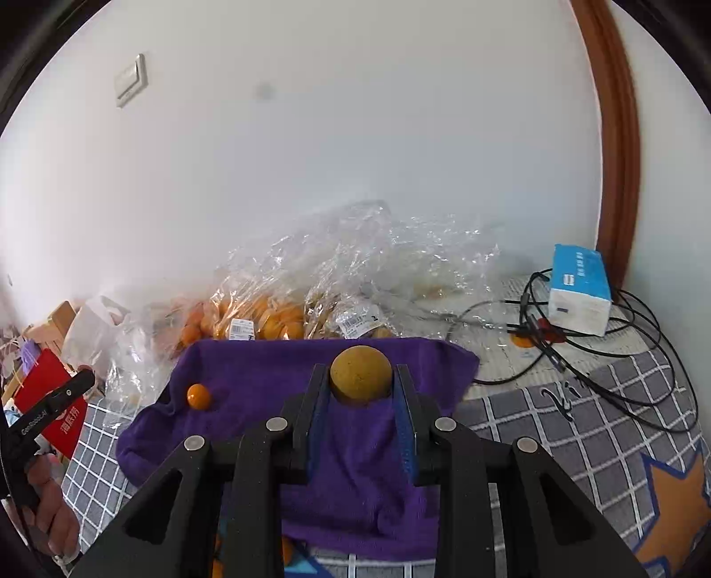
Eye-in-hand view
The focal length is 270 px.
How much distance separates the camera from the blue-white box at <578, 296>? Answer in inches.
Close to 9.8 in.
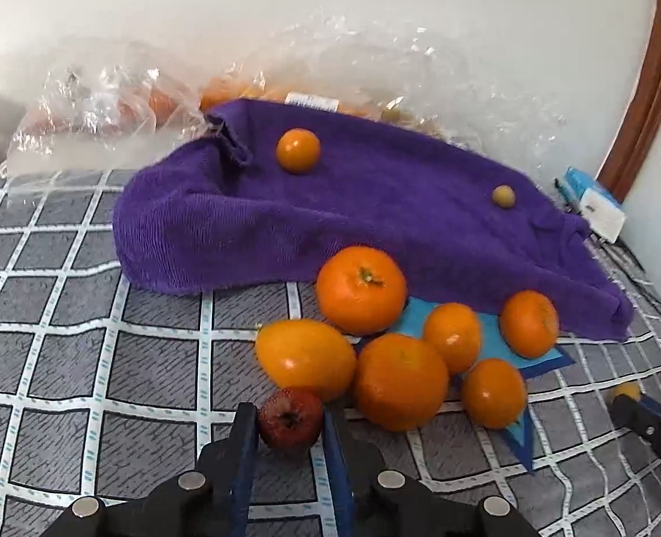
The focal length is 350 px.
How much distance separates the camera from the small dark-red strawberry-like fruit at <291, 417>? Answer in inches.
Close to 4.1 in.
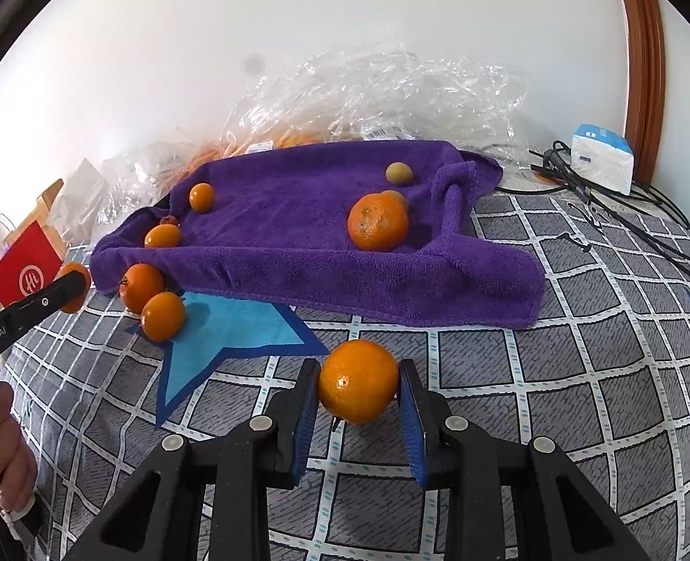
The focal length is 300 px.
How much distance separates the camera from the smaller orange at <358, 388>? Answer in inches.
Close to 3.9 in.
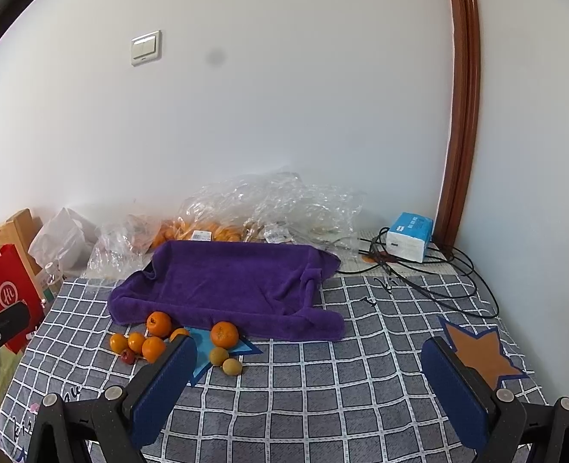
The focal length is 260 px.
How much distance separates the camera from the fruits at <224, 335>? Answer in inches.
Close to 13.4 in.
